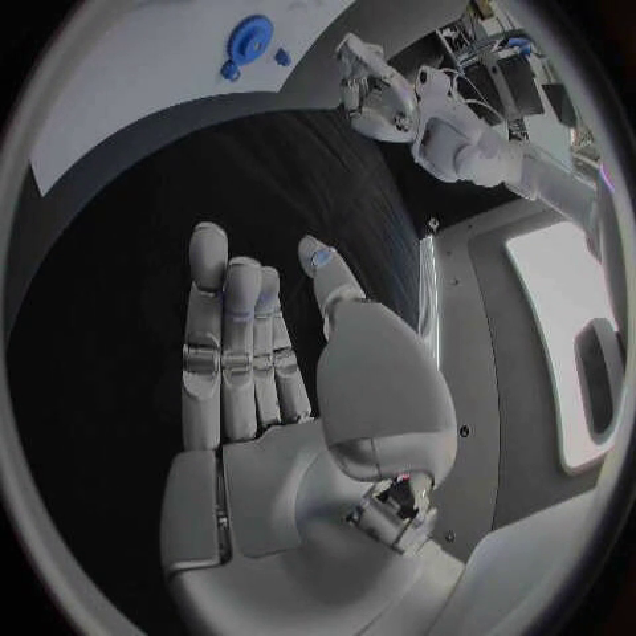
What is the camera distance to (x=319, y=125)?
107.4cm

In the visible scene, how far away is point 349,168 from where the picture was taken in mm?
1245

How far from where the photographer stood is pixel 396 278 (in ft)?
5.107

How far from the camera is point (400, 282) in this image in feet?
5.346

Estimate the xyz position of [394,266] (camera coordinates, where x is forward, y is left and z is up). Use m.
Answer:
(1.554, -0.764, 0.384)

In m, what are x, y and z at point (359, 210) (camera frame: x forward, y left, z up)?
(1.248, -0.359, 0.661)

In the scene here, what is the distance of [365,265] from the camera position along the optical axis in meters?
1.183

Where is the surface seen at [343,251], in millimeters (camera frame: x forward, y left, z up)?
(1035, -187, 321)

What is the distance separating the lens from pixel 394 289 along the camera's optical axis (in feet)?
4.876

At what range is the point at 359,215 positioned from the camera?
4.061ft

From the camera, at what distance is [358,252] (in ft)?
3.760

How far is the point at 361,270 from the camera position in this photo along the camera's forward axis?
1139mm
